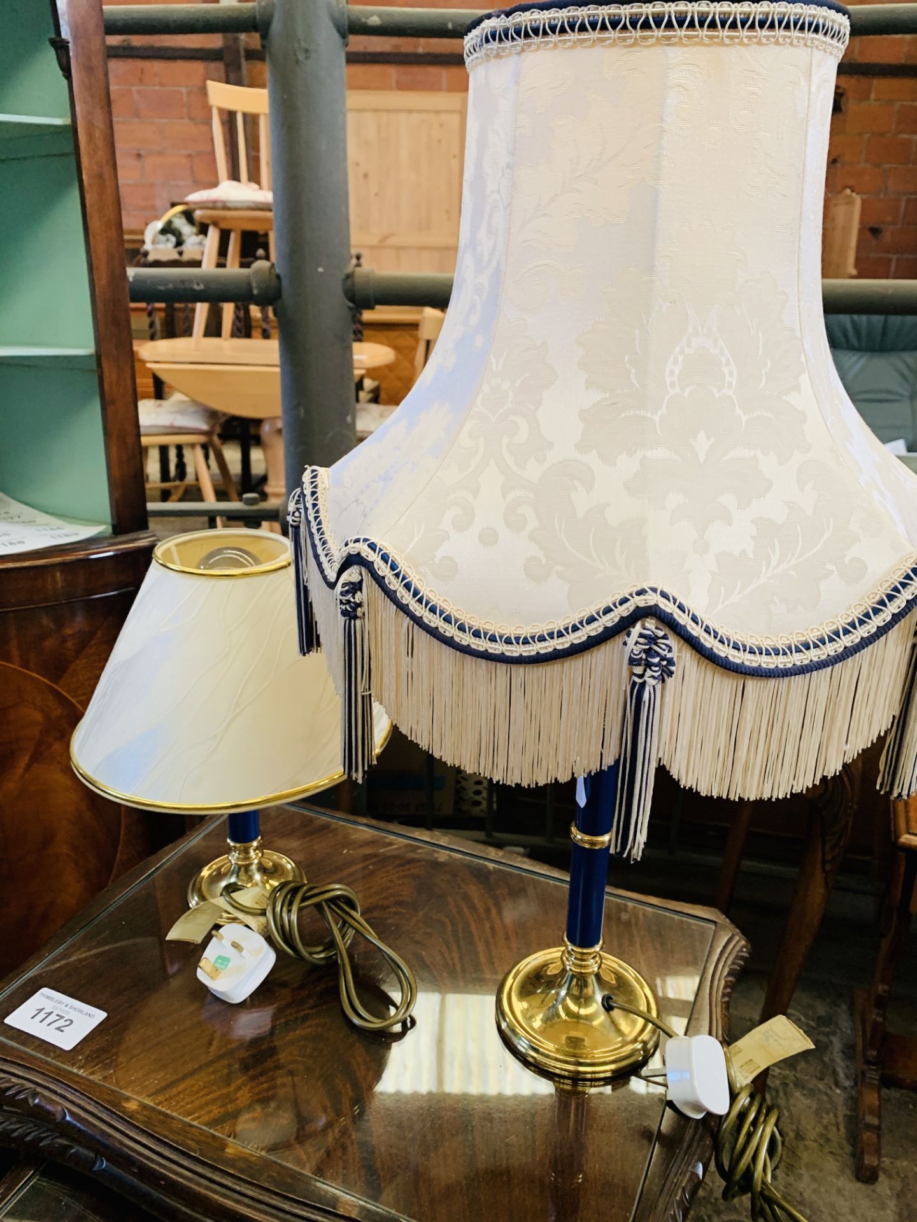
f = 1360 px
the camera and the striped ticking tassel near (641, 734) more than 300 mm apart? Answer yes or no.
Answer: yes
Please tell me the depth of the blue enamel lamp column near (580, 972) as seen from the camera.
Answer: The depth is 974 mm.
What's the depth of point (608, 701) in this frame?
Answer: Roughly 709 mm from the viewpoint.
